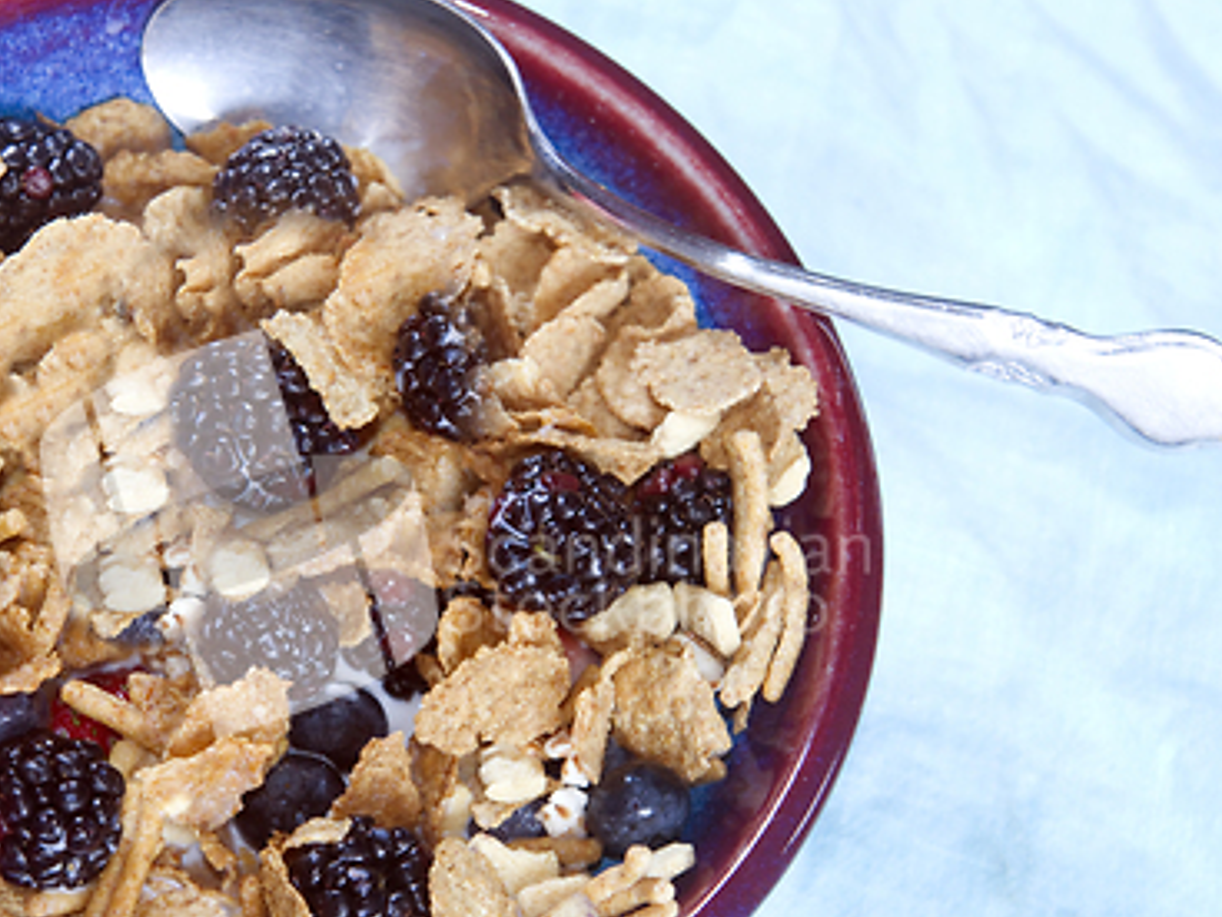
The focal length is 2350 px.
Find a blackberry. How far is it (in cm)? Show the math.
Pixel: (254, 423)
Opposite edges: (194, 353), (310, 493)
Size in pixels = sqrt((310 - 194)^2 + (493 - 353)^2) = 182 px
True size: about 2.4 cm
Depth = focal length * true size / size in pixels = 2350 * 2.4 / 182 = 31.0 cm
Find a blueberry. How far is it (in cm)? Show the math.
Pixel: (290, 795)
Opposite edges: (240, 828), (333, 765)
Size in pixels = sqrt((333 - 240)^2 + (828 - 765)^2) = 112 px
True size: about 1.5 cm
Depth = focal length * true size / size in pixels = 2350 * 1.5 / 112 = 31.5 cm
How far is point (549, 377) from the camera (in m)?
0.319
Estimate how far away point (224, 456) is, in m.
0.304
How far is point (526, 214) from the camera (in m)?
0.326
